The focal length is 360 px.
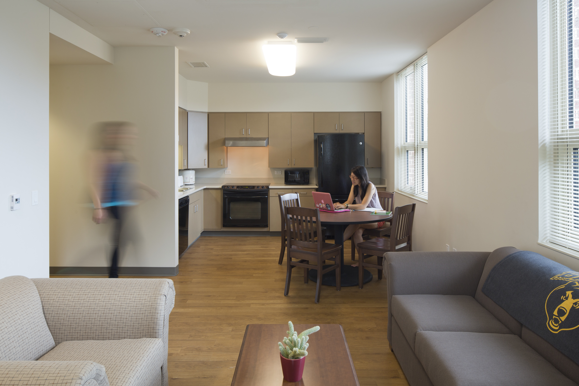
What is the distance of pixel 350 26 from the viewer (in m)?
3.51

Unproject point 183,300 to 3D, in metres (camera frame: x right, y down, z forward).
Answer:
(-1.02, 1.03, 3.45)

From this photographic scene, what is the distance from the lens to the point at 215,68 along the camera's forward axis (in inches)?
204

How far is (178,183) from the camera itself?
473 cm

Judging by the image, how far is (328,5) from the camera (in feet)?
9.84

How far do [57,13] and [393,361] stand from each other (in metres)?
3.88

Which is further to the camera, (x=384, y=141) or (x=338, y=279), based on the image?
(x=384, y=141)

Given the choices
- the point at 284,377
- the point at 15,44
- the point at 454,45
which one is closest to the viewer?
the point at 284,377

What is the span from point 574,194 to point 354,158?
3.86 meters

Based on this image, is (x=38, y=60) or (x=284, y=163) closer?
(x=38, y=60)

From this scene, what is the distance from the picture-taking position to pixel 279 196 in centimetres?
408

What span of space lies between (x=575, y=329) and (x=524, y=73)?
184 centimetres

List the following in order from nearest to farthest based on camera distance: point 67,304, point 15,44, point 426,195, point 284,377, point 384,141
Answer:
point 284,377 < point 67,304 < point 15,44 < point 426,195 < point 384,141

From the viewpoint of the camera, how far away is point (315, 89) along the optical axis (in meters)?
6.33

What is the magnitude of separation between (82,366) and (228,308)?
7.31 ft

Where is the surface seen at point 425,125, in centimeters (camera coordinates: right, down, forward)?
(174, -86, 460)

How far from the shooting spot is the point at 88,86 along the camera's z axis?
4.08m

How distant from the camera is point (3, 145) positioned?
8.05 ft

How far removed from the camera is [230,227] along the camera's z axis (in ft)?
20.6

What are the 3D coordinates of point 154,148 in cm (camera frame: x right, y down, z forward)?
(-156, -52, 415)

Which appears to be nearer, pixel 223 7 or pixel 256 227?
pixel 223 7

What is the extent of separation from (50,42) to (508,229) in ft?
13.9

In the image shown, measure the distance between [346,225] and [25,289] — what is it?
345 cm
